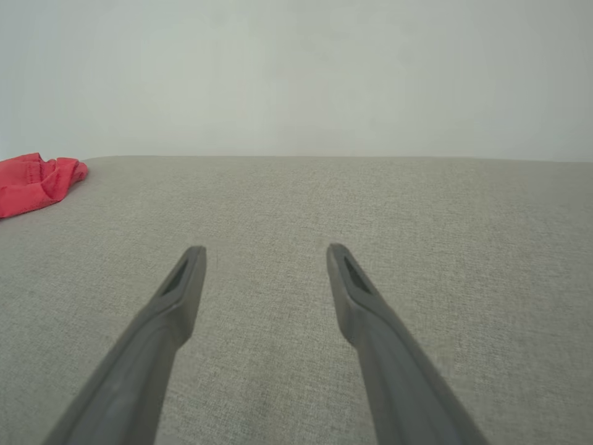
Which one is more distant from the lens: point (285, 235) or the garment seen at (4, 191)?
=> the garment seen at (4, 191)
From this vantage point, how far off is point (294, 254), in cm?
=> approx. 24.5 centimeters
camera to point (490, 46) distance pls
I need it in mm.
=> approx. 442 millimeters
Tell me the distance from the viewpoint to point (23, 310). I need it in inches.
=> approx. 9.0 inches
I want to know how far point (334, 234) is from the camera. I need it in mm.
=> approx. 260 millimeters
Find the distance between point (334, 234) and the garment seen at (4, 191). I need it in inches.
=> approx. 17.7 inches
